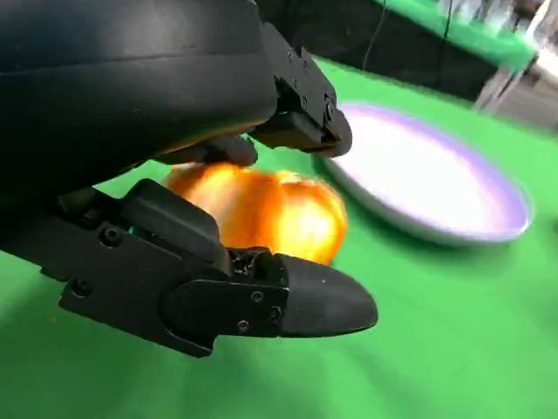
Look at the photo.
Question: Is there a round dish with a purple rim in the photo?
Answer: Yes, there is a round, pale dish with a purple rim.

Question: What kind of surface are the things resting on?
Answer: They are on a flat, bright green surface.

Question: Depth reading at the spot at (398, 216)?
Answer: 22.8 cm

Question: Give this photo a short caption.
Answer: Black robot gripper beside a shiny orange object

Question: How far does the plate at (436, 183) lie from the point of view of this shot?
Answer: 32.8 cm

